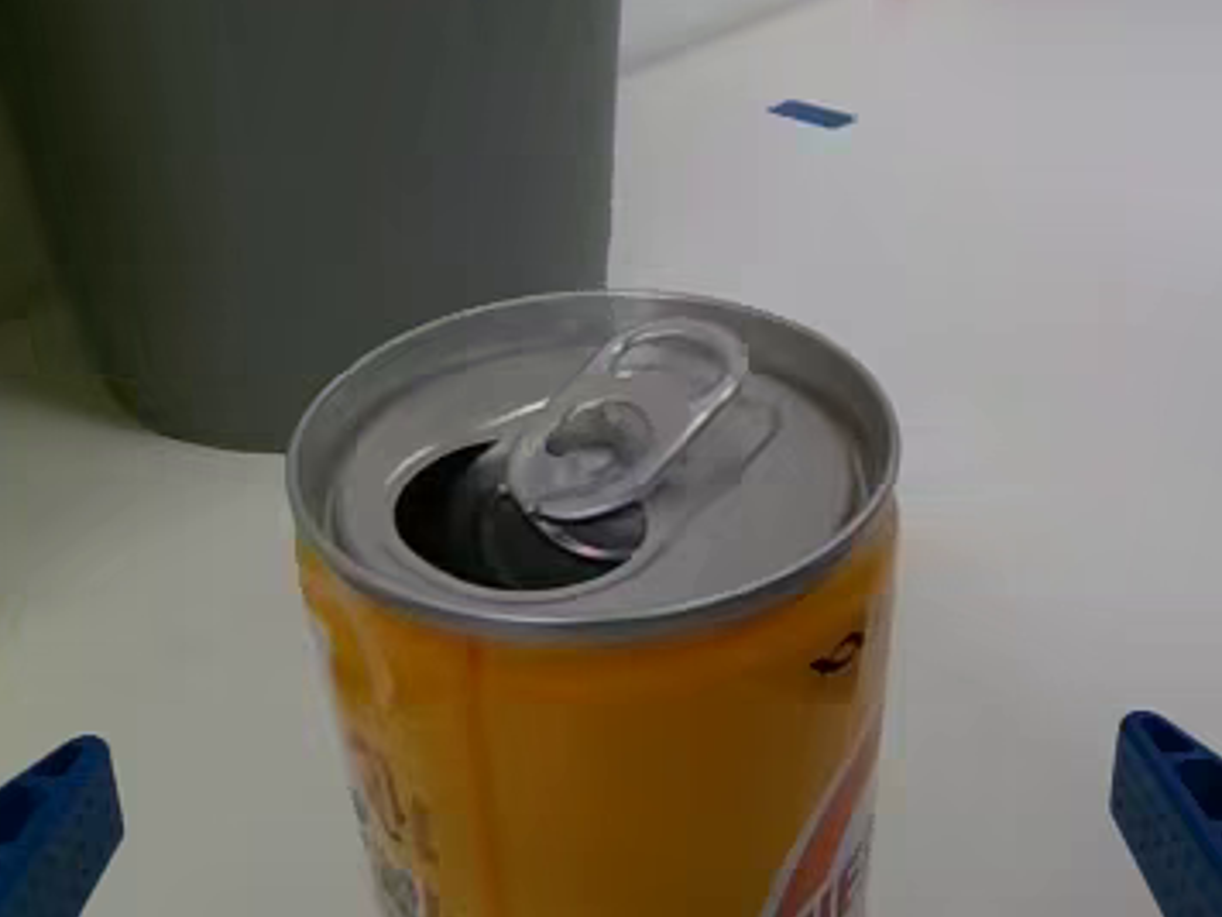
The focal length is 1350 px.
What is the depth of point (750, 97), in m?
0.603
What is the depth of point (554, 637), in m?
0.095
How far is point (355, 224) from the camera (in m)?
0.328
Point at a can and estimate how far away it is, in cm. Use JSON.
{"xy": [609, 839], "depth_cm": 10.4}
